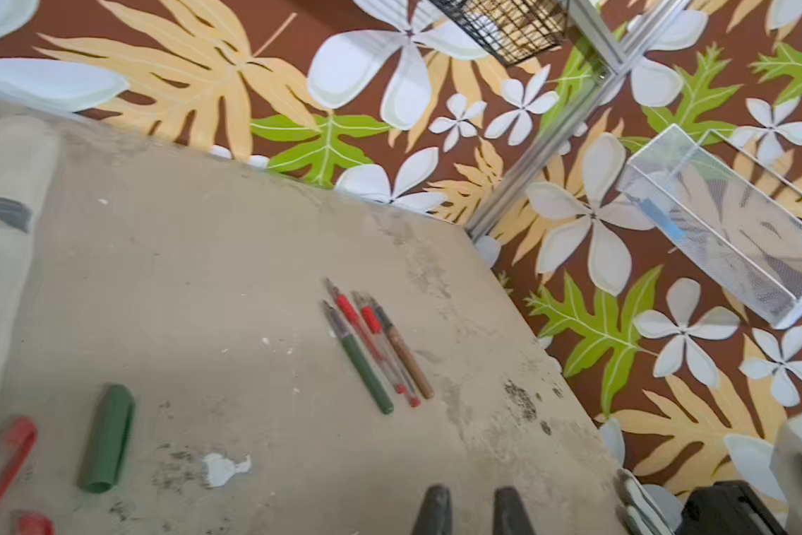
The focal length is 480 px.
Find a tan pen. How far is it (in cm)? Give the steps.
Position in the image: (390, 331)
Opposite edges: (374, 304), (431, 398)
Span in pixels = √((431 − 374)² + (398 − 304)²) = 110 px
Real span ≈ 11.3 cm
Distance from the camera = focal length × real span ÷ span in pixels = 480 × 11.3 ÷ 110 = 49.3 cm
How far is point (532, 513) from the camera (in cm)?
48.0
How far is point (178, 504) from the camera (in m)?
0.274
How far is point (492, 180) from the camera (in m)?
0.903
